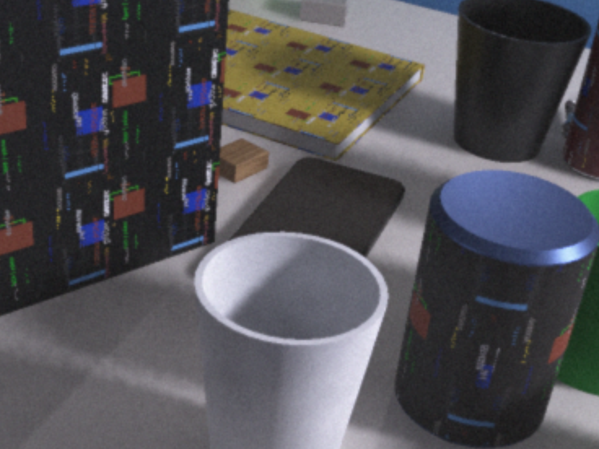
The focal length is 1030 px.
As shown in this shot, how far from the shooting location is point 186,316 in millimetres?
533

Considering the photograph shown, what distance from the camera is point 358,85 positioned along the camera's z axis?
76.9 centimetres

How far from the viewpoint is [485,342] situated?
43.3cm

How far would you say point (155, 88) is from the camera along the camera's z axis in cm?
51.5

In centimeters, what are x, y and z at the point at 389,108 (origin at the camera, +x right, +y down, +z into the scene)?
(6.7, -8.6, 77.1)

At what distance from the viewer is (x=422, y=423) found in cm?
47.0

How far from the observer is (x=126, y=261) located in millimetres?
556

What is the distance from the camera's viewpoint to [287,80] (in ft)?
2.505

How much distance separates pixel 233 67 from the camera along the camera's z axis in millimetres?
773

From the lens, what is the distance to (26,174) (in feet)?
1.605
